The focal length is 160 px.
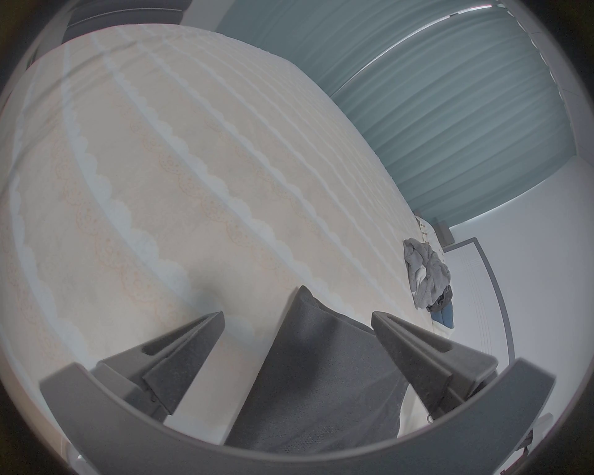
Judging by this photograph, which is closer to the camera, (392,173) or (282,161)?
(282,161)

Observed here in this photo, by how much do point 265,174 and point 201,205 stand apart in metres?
0.084

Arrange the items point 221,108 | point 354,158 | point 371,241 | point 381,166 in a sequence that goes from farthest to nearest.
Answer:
point 381,166 → point 354,158 → point 371,241 → point 221,108

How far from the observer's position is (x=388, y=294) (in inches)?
10.79

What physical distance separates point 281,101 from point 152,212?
0.354 metres

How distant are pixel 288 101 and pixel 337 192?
0.269 metres

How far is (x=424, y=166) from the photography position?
1.098m

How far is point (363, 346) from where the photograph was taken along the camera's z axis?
145mm

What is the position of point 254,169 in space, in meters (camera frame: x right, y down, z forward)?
(-0.046, -0.074, 0.165)

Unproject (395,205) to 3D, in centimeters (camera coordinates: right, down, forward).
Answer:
(44.9, -14.2, 64.7)

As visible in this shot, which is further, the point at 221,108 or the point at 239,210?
the point at 221,108

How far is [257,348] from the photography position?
0.337 feet

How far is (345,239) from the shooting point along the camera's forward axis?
9.16 inches

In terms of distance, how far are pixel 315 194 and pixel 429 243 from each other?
1113 mm

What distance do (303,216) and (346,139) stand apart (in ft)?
1.621

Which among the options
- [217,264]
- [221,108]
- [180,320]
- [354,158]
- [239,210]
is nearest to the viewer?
[180,320]

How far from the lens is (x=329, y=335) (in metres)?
0.128

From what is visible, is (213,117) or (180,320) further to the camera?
(213,117)

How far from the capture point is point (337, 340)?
0.428 ft

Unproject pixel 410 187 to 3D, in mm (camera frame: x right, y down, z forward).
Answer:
(1067, -463, 1276)

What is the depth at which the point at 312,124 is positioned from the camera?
0.342 metres

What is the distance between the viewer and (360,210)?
31.7 centimetres

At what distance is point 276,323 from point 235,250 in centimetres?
6.7
